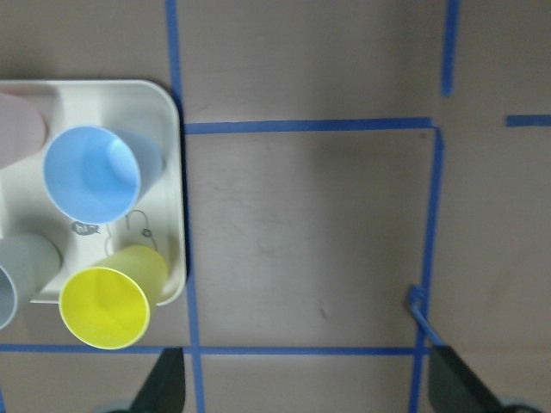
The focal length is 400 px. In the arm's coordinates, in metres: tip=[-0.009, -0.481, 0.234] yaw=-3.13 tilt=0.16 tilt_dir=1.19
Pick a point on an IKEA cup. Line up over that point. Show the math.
IKEA cup: at (108, 301)
Where the gripper would land: (305, 207)
Error right in the picture ≈ -0.187 m
Error up in the picture ≈ -0.084 m
Picture right, in the arm's axes = (cos(yaw), sin(yaw)) = (cos(-3.13), sin(-3.13)) = (-1.000, -0.012)
Picture up, in the arm's axes = (-sin(yaw), cos(yaw)) = (0.012, -1.000)
Move = error right × picture right + error up × picture up = -0.187 × (-1.000, -0.012) + (-0.084) × (0.012, -1.000) = (0.186, 0.086) m
Goal = tip + move = (-0.009, -0.481) + (0.186, 0.086) = (0.177, -0.395) m
Distance to move = √(0.186² + 0.086²) = 0.205 m
Lined up to begin with (within 0.02 m)? 0.205 ≥ 0.02, so no
